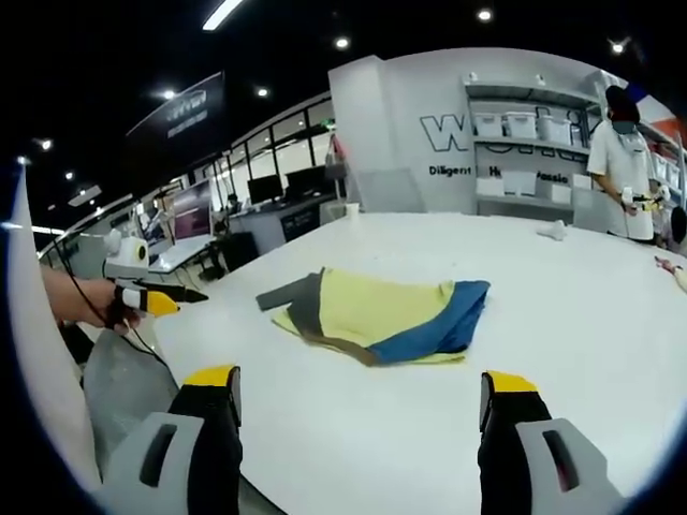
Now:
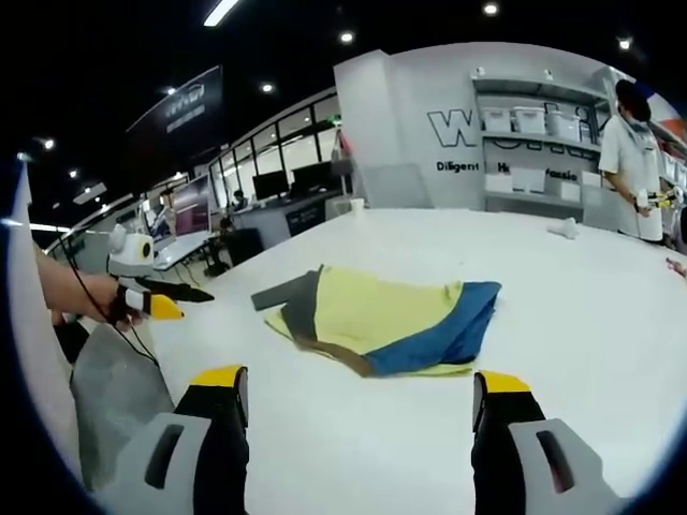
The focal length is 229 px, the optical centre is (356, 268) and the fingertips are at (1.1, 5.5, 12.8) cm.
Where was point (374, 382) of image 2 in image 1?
[377, 371]
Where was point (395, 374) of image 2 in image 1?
[397, 363]
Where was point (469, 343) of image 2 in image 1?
[461, 335]
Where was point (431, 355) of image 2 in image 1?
[428, 345]
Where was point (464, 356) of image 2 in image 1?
[457, 346]
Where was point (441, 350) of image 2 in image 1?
[436, 341]
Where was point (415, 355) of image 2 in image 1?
[414, 346]
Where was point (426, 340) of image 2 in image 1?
[423, 333]
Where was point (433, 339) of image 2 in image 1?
[429, 332]
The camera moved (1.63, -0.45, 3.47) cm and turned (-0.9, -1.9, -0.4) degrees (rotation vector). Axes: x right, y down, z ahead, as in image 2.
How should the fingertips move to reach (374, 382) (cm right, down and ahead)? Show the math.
In image 1: (377, 371)
Lens distortion: too large to triangulate
Depth ≈ 26.4 cm
Right of the camera ≈ 2.2 cm
Down from the camera ≈ 14.5 cm
Offset = (right, down, depth) − fingertips = (2.2, 14.5, 26.4) − (1.1, 5.5, 12.8) = (1.1, 9.0, 13.6) cm
Would closing now pinch that exact spot? no
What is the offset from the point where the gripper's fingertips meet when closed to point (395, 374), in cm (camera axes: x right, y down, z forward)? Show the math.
In image 1: (397, 363)
Lens distortion: too large to triangulate
Depth ≈ 27.0 cm
Right of the camera ≈ 5.0 cm
Down from the camera ≈ 13.8 cm
Offset = (right, down, depth) − fingertips = (5.0, 13.8, 27.0) − (1.1, 5.5, 12.8) = (3.9, 8.3, 14.2) cm
Would closing now pinch that exact spot? no
